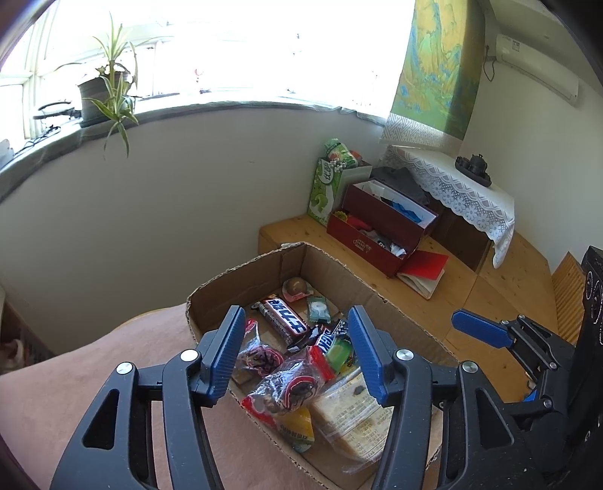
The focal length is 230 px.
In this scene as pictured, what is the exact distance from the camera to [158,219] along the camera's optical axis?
1.795 ft

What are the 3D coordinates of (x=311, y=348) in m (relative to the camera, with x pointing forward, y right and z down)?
(0.174, 0.011, 0.078)

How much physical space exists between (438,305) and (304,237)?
0.526m

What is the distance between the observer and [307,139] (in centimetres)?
71.1

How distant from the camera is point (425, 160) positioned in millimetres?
879

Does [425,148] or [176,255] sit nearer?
[176,255]

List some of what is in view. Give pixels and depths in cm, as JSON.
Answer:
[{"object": "round brown snack", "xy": [296, 288], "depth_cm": 28.2}, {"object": "wrapped bread pack", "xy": [350, 414], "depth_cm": 15.5}, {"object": "open cardboard box", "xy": [241, 271], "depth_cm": 24.0}, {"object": "dark chocolate bar", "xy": [286, 320], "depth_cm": 23.5}]

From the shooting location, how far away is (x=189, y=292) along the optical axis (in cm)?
77.1

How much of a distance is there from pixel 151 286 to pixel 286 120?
67.2 cm

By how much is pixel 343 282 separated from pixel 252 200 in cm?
54.0

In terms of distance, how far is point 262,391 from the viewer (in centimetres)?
14.7

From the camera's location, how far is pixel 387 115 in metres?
0.818

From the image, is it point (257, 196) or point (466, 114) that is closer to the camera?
point (257, 196)

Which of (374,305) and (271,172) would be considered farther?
(271,172)

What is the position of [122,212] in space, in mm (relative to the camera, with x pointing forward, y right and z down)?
(458, -443, -96)

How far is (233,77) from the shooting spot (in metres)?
1.022

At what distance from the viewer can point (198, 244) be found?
2.244ft

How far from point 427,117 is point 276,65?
0.965 metres
